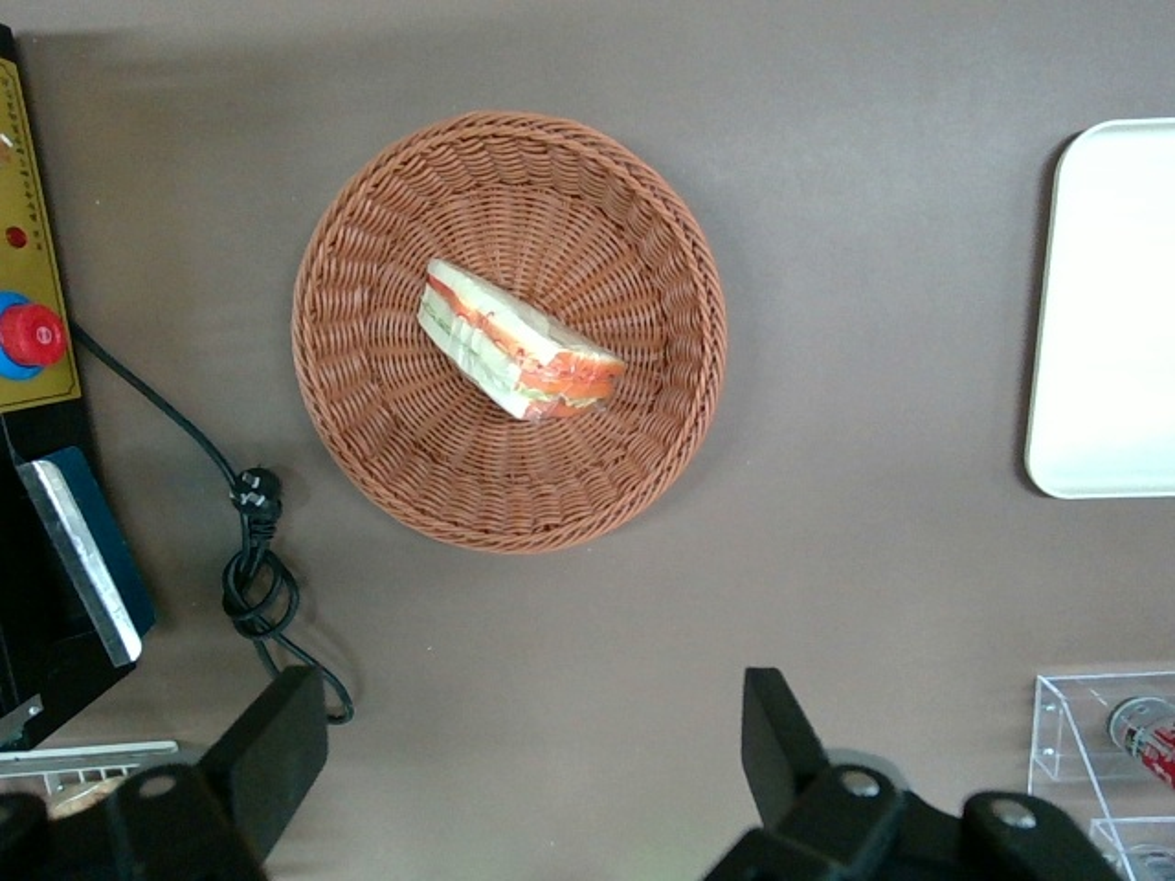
**Is it false that the basket @ (368, 441) sits right of the photo's centre?**
yes

**Which of the image's two halves, left or right, should you print if you want the part of the basket @ (368, 441) out of the print?**
right

